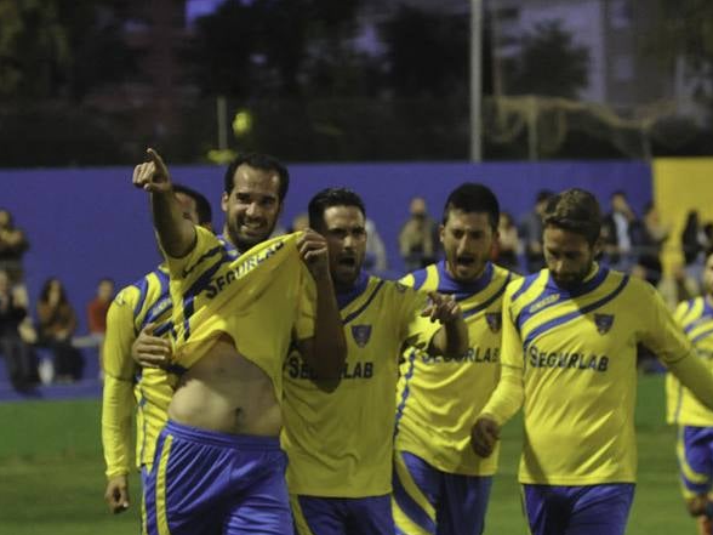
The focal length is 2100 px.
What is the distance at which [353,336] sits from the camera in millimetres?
8092

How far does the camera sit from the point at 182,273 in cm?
746

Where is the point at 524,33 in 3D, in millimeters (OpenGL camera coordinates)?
(3047, 4238, -38208)

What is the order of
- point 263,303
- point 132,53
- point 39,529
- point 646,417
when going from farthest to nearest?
point 132,53, point 646,417, point 39,529, point 263,303

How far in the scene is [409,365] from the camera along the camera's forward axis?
9.45 metres

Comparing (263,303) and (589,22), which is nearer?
(263,303)

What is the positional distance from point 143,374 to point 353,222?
4.16ft

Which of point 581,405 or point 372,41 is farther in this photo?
point 372,41

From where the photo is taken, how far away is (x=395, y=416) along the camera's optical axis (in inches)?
343

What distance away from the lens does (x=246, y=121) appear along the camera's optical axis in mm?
33121

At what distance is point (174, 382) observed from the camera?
7907mm

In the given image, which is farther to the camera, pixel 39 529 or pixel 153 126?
pixel 153 126

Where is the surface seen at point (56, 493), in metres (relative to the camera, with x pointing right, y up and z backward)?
(-3.07, -2.31, -21.42)

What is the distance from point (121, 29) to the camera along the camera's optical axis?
3562cm

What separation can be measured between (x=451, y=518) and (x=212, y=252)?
84.3 inches

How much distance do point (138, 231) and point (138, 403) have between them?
22372 mm

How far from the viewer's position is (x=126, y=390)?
816cm

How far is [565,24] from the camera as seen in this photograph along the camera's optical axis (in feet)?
125

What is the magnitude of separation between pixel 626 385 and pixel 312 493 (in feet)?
4.99

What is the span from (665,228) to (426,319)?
916 inches

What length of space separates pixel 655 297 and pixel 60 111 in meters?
24.5

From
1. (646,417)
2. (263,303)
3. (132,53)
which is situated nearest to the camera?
(263,303)

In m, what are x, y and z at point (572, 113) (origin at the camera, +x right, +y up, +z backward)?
(3.67, 2.61, -35.65)
